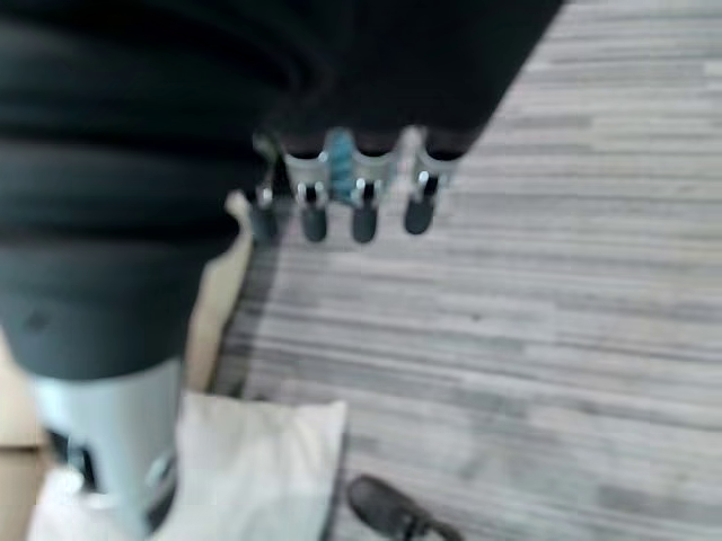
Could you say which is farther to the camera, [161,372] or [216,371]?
[216,371]

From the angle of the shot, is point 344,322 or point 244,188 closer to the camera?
point 244,188

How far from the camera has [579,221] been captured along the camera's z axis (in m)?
0.653

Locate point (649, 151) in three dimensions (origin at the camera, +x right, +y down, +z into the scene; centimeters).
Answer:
(56.5, -25.3, 65.8)

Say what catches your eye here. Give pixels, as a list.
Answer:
- white cushion (260, 462)

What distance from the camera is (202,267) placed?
8.8 cm

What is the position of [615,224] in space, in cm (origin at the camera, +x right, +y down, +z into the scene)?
(48.1, -11.2, 63.3)

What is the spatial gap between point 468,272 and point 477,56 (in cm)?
63.5

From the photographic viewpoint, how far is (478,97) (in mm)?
83

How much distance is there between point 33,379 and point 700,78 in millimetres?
1053

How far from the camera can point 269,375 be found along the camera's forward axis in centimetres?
70.2

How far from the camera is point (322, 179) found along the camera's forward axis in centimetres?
14.6

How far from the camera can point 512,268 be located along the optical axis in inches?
25.73

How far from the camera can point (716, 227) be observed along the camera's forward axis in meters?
0.587

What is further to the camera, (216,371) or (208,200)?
(216,371)

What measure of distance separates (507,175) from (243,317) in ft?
2.021

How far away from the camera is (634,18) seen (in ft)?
2.469

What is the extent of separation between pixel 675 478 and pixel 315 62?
0.718 m
